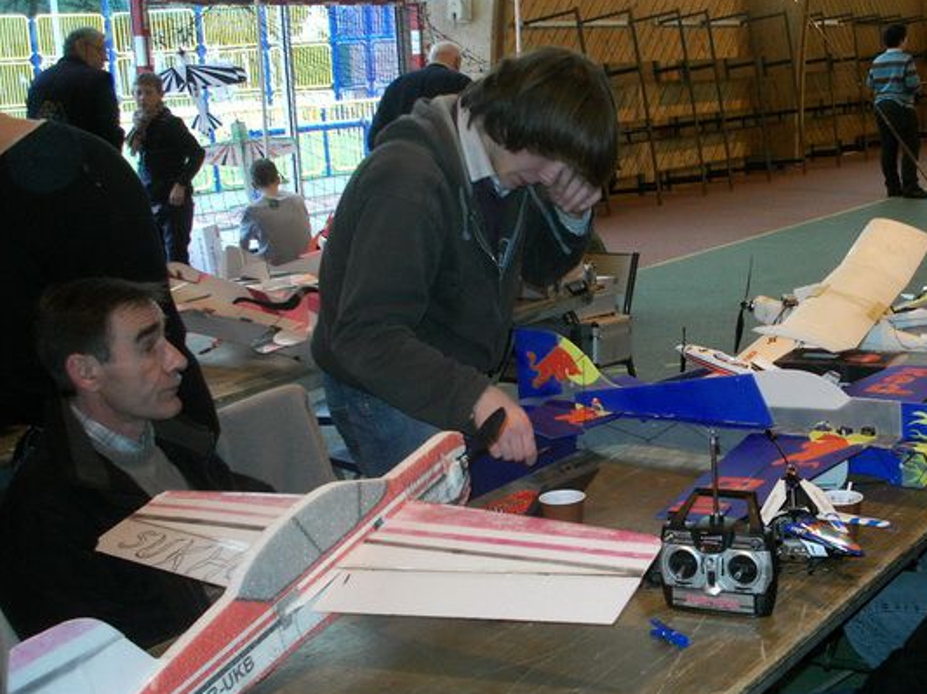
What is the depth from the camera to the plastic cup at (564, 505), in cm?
252.1
